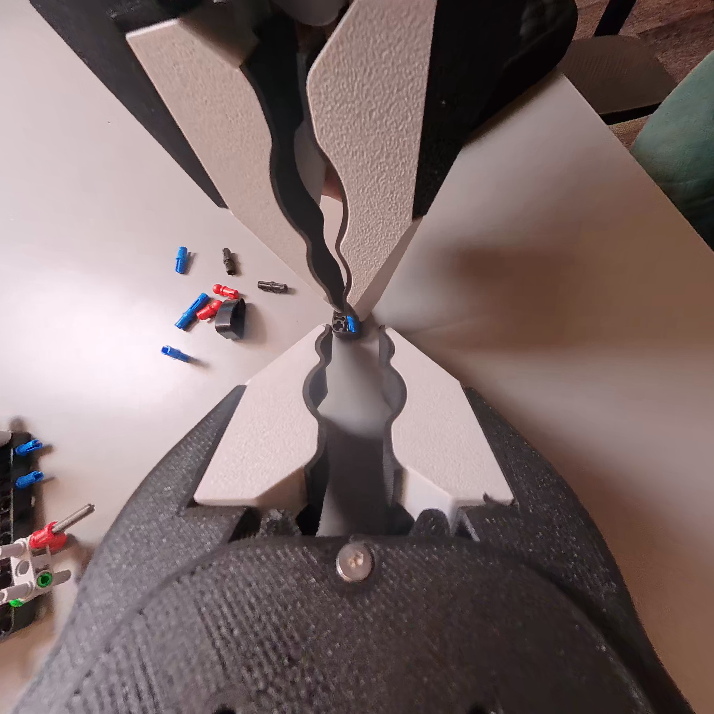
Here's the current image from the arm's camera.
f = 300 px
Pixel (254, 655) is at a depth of 0.041 metres.
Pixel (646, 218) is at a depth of 0.163 metres.
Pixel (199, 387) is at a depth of 0.158 metres.
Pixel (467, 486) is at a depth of 0.066 metres.
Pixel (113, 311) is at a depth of 0.176 metres.
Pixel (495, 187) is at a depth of 0.178 metres.
